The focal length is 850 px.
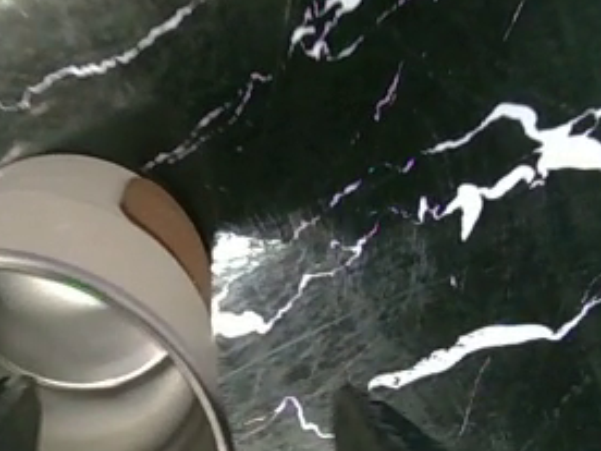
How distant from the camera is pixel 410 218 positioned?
21.0cm

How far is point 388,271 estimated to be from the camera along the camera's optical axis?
214 mm

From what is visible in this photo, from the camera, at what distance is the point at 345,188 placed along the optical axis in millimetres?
206

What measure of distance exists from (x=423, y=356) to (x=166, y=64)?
0.098 meters

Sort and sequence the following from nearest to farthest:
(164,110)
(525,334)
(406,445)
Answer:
(406,445)
(164,110)
(525,334)

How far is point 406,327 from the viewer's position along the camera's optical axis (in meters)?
0.220

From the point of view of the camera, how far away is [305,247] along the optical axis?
0.690 ft

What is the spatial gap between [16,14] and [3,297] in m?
0.069

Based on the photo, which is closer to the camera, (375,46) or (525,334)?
(375,46)

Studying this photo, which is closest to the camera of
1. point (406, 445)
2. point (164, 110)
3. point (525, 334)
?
point (406, 445)

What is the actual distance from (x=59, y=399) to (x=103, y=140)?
70mm

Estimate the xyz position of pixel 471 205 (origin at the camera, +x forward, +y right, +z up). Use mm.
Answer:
(210, 40, 4)

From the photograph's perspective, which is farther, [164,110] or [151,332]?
[164,110]

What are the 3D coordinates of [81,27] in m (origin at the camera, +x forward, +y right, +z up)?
(0.189, -0.049, 0.044)

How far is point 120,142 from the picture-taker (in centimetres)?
19.8

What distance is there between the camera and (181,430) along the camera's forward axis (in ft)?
0.604

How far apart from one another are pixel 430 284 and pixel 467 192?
0.024m

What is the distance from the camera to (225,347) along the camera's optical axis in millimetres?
216

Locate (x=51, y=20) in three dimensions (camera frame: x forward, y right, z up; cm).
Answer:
(18.8, -5.6, 4.6)

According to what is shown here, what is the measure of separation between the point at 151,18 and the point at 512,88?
0.272 feet

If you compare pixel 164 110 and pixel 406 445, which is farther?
pixel 164 110

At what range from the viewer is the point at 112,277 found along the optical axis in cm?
12.5
